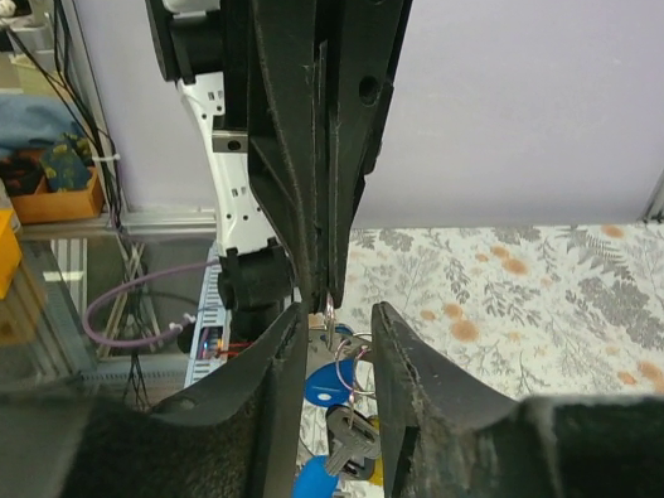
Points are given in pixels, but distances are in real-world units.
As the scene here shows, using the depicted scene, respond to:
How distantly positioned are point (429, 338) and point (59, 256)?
0.578m

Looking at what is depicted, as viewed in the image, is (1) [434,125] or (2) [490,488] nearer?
(2) [490,488]

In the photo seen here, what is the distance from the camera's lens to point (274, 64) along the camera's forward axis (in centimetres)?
16.6

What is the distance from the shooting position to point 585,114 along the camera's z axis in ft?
2.715

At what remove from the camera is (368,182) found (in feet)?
2.892

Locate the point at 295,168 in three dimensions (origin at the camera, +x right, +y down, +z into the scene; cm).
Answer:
(-1.3, -2.8, 17.4)

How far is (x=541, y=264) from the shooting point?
79.3 cm

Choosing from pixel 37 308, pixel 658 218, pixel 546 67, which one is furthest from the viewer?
pixel 658 218

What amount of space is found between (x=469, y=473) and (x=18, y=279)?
0.831m

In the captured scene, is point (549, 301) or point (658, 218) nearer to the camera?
point (549, 301)

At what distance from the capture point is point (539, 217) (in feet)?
3.135

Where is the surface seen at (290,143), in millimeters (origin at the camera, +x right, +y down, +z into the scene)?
(-14, -37, 173)

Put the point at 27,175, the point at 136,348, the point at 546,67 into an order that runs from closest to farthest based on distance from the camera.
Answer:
the point at 136,348 → the point at 546,67 → the point at 27,175

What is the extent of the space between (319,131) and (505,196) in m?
0.814

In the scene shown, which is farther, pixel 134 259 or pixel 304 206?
pixel 134 259

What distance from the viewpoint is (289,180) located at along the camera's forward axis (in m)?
0.192

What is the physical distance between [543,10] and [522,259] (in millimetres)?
381

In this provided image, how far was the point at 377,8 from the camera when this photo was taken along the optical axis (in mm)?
165

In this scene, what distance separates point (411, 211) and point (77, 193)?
1.892ft

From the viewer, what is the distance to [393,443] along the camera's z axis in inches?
3.65

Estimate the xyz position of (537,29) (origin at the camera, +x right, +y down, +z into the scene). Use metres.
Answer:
(0.312, -0.334, 0.737)

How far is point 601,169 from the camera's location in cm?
89.8

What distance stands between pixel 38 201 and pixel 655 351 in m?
0.951
